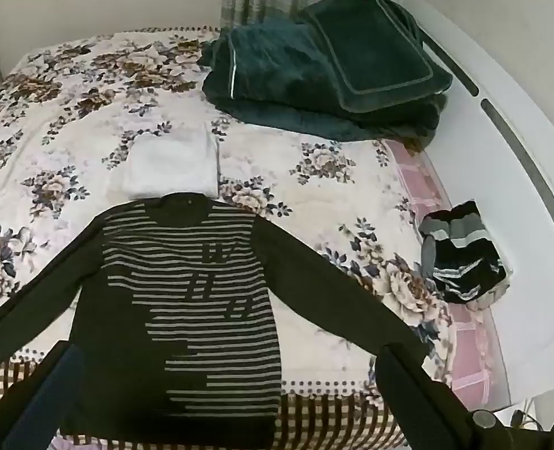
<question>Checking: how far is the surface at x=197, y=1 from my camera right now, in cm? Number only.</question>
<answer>149.5</answer>
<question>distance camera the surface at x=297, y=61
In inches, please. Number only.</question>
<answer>42.2</answer>
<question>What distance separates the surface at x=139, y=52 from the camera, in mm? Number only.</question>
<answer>1301</answer>
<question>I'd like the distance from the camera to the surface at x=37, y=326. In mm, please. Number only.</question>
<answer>589</answer>
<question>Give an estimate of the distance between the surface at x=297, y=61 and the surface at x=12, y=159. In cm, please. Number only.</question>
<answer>99.6</answer>
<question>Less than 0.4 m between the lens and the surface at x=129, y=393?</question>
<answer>no</answer>
